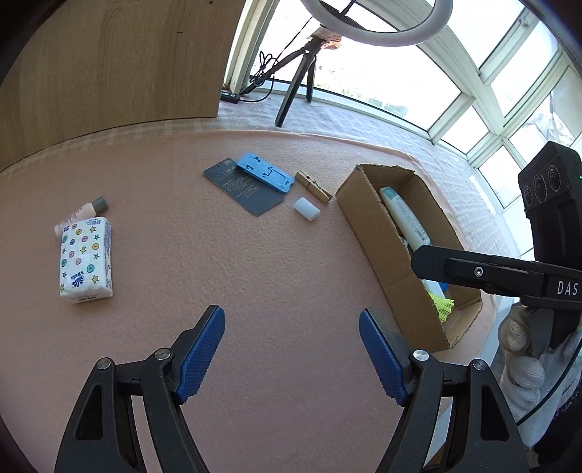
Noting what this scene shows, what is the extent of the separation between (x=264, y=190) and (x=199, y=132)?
0.149m

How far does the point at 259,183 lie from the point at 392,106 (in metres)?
0.680

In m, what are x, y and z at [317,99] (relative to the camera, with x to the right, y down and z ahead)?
(0.064, -0.388, 0.491)

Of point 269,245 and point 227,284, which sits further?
point 269,245

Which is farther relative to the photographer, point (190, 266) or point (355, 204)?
point (355, 204)

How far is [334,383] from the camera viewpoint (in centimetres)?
19.2

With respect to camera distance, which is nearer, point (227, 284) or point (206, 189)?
point (227, 284)

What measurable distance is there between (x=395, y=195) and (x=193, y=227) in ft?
0.956

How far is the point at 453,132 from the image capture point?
869mm

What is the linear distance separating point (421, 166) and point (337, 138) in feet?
0.986

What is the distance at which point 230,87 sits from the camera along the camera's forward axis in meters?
0.371

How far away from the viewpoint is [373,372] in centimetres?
21.0

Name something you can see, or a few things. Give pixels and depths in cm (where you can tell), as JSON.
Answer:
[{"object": "blue plastic holder", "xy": [265, 171], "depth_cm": 28.1}, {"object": "ring light", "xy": [378, 22]}, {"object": "clothespin", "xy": [312, 186], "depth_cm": 29.7}, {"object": "white cap", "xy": [306, 208], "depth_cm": 27.0}, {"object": "tissue pack", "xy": [86, 260]}, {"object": "small pink bottle", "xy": [82, 215]}]

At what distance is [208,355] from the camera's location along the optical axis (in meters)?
0.087

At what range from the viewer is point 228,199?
24.8 cm

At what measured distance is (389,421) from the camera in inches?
7.26

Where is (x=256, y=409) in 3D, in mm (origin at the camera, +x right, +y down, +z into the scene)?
(-31, 141, 157)

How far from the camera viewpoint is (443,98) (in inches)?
24.27
